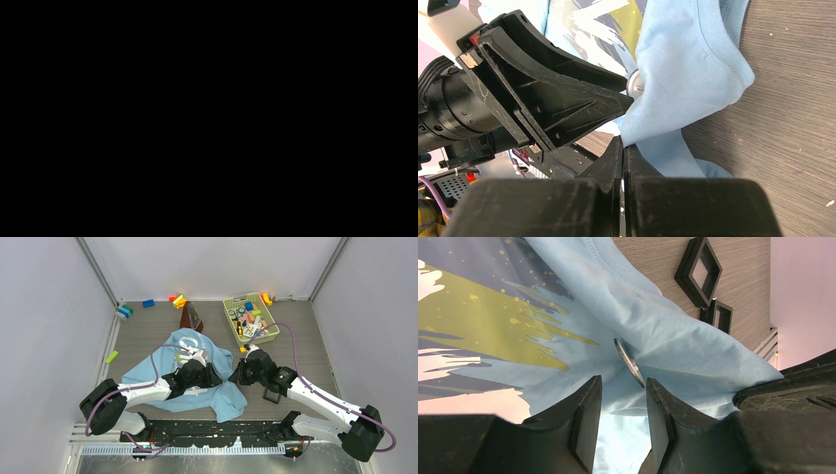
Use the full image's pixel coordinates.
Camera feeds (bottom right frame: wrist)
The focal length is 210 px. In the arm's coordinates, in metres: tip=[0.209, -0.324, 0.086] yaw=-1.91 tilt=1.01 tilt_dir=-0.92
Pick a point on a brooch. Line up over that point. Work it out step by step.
Brooch: pixel (630, 363)
Where the gripper would land: (579, 371)
Gap right in the image ≈ 0.001 m
Gap up in the image ≈ 0.014 m
Image right, in the arm's axes = (cos(yaw), sin(yaw)) = (cos(-1.91), sin(-1.91)) = (-0.333, -0.943)
Image up, in the arm's axes = (-sin(yaw), cos(yaw)) = (0.943, -0.333)
Move = gap right * image right + gap up * image up = 0.001 * (-0.333, -0.943) + 0.014 * (0.943, -0.333) = (0.013, -0.006) m
New position = tip + move = (0.209, -0.324) + (0.013, -0.006) = (0.222, -0.330) m
Distance to move = sqrt(0.013^2 + (-0.006)^2) = 0.014 m
Lined up already (within 0.02 m)? 0.014 < 0.02, so yes
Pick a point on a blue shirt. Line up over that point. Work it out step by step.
Blue shirt: pixel (674, 335)
Where the gripper would land: (579, 371)
Gap right in the image ≈ 0.016 m
Gap up in the image ≈ 0.032 m
Image right, in the arm's axes = (cos(yaw), sin(yaw)) = (cos(-1.91), sin(-1.91)) = (-0.333, -0.943)
Image up, in the arm's axes = (-sin(yaw), cos(yaw)) = (0.943, -0.333)
Move = gap right * image right + gap up * image up = 0.016 * (-0.333, -0.943) + 0.032 * (0.943, -0.333) = (0.025, -0.026) m
New position = tip + move = (0.209, -0.324) + (0.025, -0.026) = (0.234, -0.350) m
Distance to move = sqrt(0.025^2 + (-0.026)^2) = 0.036 m
Lined up already (within 0.02 m)? 0.036 >= 0.02, so no
